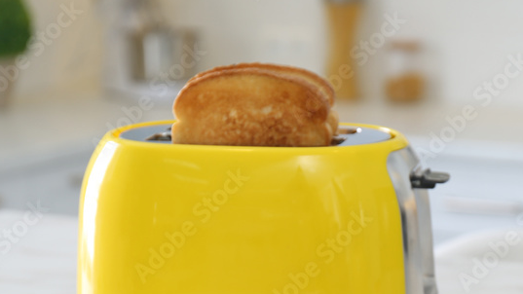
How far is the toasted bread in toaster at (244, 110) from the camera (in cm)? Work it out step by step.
Edges: (173, 111), (336, 114)
True size ≈ 15.6 cm
Size in pixels = √((336 - 173)² + (114 - 111)²) = 163 px
Focal length ≈ 1000 px
Distance = focal length × true size / size in pixels = 1000 × 15.6 / 163 = 95.7 cm
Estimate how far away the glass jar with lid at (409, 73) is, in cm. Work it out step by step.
Edges: (405, 39), (405, 104)
True size ≈ 20.3 cm
Size in pixels = 104 - 39 = 65 px
Distance = focal length × true size / size in pixels = 1000 × 20.3 / 65 = 312.3 cm
